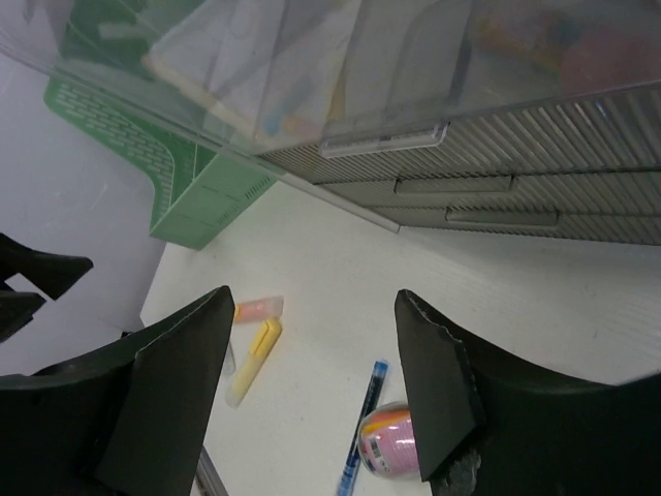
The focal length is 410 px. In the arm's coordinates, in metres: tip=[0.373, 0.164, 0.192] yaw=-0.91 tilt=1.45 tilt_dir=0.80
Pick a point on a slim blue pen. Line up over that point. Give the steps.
Slim blue pen: pixel (347, 481)
Going straight down, the gripper lands at: (526, 369)
Offset right in the picture ≈ -0.160 m
Offset up in the picture ≈ -0.063 m
Picture right, in the arm's axes = (cos(yaw), sin(yaw)) = (cos(-0.91), sin(-0.91)) = (0.614, -0.790)
Picture up, in the arm's axes = (-sin(yaw), cos(yaw)) = (0.790, 0.614)
Move = offset right × picture right + offset up × picture up = -0.160 × (0.614, -0.790) + (-0.063) × (0.790, 0.614) = (-0.148, 0.088) m
Target = tip + move = (0.373, 0.164) + (-0.148, 0.088) = (0.225, 0.252) m
Length of the move = √((-0.148)² + 0.088²) = 0.172 m
Lined up before the move (within 0.02 m)? 0.172 ≥ 0.02, so no
